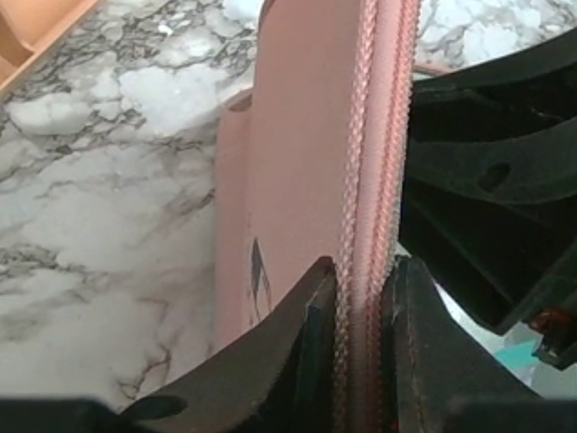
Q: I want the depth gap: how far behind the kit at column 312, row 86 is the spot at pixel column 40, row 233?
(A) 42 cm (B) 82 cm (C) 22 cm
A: (C)
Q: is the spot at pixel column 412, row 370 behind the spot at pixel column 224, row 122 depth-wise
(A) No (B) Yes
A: (A)
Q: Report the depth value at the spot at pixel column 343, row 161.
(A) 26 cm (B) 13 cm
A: (B)
